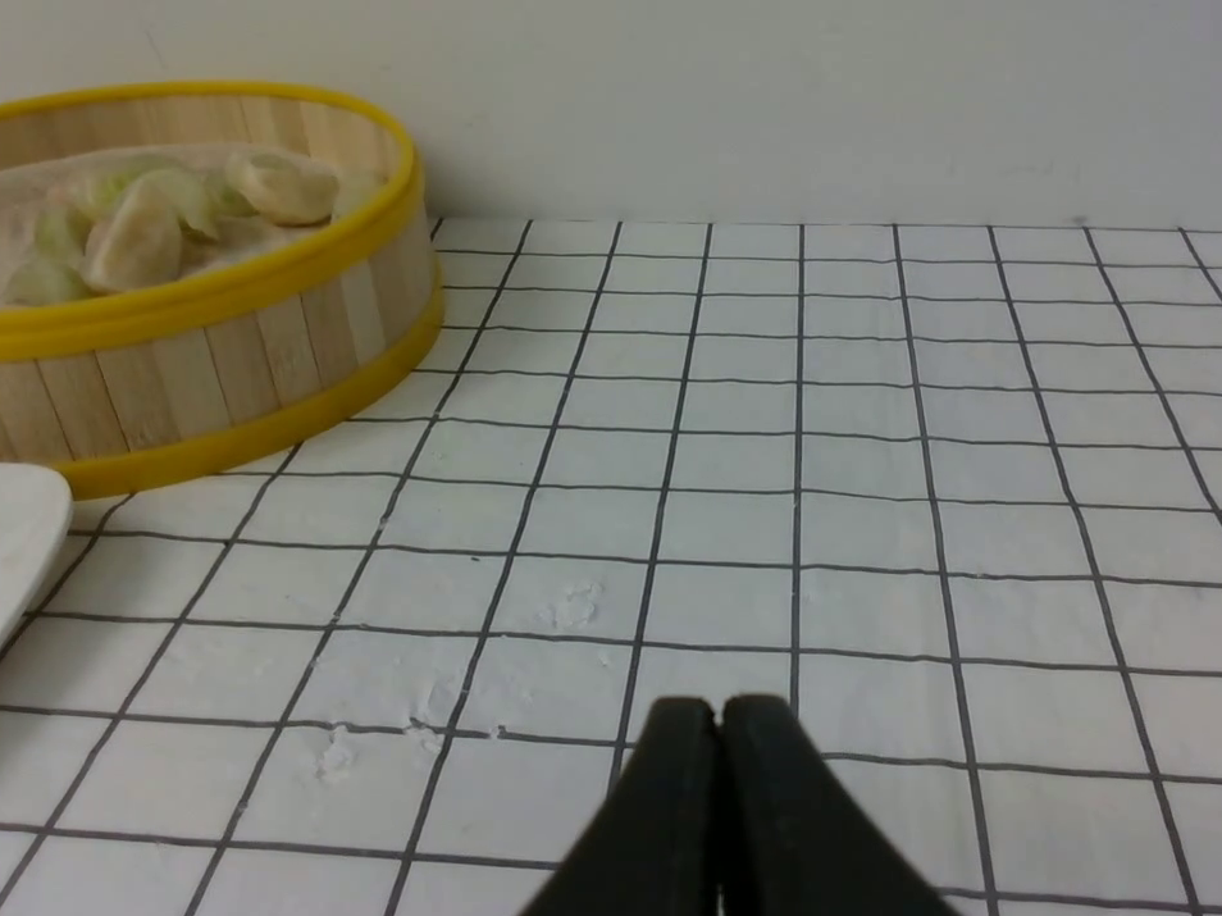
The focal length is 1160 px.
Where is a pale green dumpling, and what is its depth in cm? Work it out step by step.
Location: (45, 283)
Edges: (8, 281), (82, 281)
Size in the image = 82 - 8 = 74 px
Physical size ~ 2.8 cm
Distance = focal length * physical size / size in the image = 1160 * 2.8 / 74 = 43.9 cm
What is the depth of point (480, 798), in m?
0.29
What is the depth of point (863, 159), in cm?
57.2
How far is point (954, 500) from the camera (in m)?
0.40
